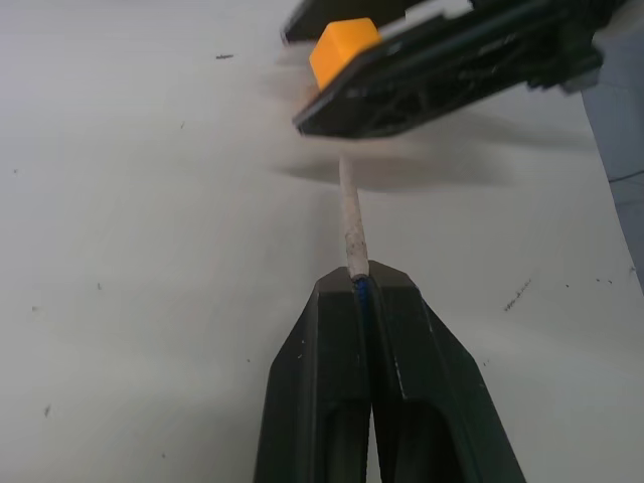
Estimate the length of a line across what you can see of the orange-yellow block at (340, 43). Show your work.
Actual size ≈ 2.5 cm
Opposite edges: (312, 67), (369, 20)
Apparent size = √((369 - 312)² + (67 - 20)²) = 74 px
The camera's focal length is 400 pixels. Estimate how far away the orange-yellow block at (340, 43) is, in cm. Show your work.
Distance from the camera = focal length · actual size / apparent size = 400 · 2.5 / 74 = 13.5 cm
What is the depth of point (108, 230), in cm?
13.1
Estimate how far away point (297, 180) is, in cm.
14.4
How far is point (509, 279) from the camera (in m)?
0.129
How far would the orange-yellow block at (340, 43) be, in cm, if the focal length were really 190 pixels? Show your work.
Distance from the camera = focal length · actual size / apparent size = 190 · 2.5 / 74 = 6.4 cm
